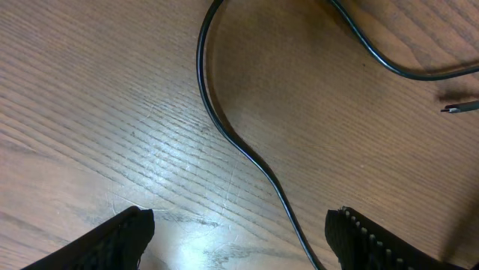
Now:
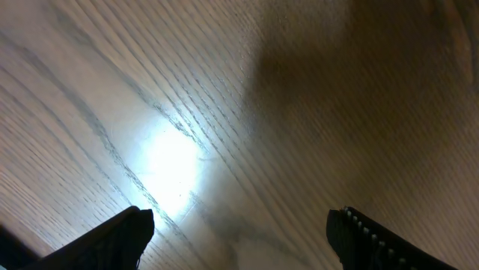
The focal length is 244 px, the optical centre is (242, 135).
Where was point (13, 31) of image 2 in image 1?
out of view
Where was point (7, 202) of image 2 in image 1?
out of view
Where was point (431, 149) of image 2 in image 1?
[256, 57]
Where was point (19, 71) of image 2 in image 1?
out of view
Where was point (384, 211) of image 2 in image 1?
[252, 138]
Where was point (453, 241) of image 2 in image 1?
[336, 137]
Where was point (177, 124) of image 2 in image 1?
[11, 146]
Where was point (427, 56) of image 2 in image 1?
out of view
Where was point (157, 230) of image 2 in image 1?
hidden
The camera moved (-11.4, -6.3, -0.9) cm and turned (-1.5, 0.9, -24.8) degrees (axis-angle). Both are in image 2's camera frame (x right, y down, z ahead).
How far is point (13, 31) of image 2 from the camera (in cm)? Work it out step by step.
Same point in image 1: out of view, so can't triangulate
Depth by eye ≈ 17.5 cm
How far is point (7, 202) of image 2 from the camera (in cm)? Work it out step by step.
Same point in image 1: out of view, so can't triangulate
Depth by eye ≈ 21.7 cm
